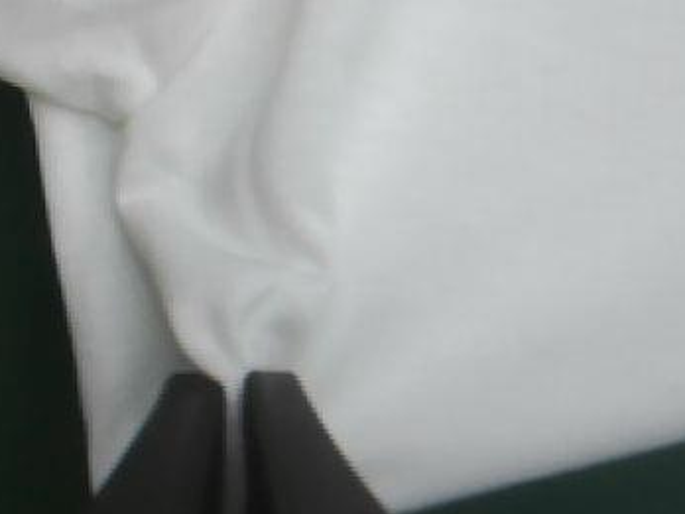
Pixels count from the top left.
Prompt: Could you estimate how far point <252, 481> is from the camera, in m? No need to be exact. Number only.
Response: 0.10

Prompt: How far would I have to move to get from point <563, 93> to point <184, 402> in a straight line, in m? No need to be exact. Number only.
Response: 0.09

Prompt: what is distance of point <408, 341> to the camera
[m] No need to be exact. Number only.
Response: 0.15

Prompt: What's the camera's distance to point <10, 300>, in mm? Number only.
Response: 168

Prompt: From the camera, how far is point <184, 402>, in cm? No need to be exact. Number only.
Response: 11

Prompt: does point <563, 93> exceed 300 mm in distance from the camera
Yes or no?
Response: No.

